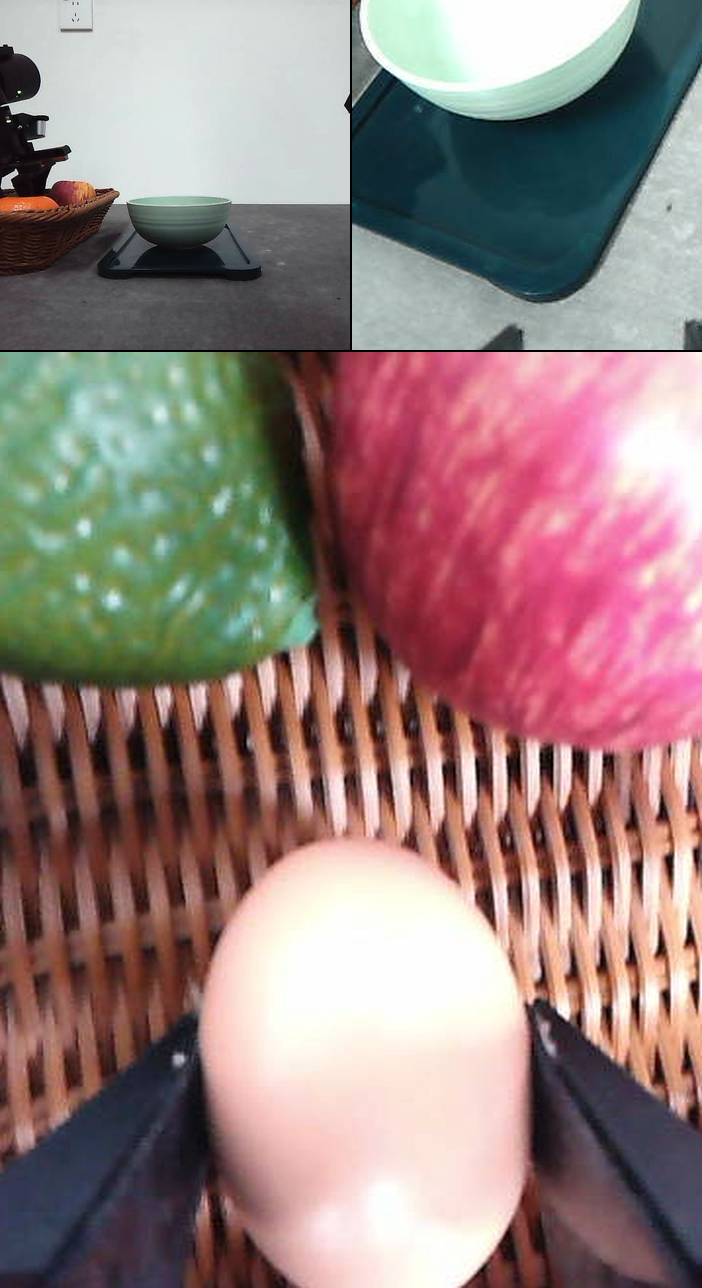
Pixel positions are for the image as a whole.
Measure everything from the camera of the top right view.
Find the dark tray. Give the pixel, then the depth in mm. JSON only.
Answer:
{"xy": [560, 199], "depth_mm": 313}

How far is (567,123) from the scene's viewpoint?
0.335m

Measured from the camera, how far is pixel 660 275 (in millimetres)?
284

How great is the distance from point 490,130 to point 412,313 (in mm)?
98

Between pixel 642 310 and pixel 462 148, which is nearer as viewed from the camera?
pixel 642 310

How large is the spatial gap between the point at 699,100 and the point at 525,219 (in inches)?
4.03

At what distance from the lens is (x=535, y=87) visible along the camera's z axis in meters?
0.286

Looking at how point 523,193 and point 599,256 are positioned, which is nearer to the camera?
point 599,256

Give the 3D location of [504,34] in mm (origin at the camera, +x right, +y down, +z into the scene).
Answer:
(-12, -75, 367)

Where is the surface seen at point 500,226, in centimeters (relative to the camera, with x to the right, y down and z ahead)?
(-1.2, 2.4, 31.5)

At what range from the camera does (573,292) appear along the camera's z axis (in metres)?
0.290

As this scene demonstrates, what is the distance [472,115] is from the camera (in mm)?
312

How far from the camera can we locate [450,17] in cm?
36.4

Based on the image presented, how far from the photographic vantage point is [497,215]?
319mm

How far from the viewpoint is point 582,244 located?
0.964ft

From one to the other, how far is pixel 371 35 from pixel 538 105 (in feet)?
0.270

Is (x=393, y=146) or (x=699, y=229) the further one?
(x=393, y=146)

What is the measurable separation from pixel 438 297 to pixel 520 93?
100mm
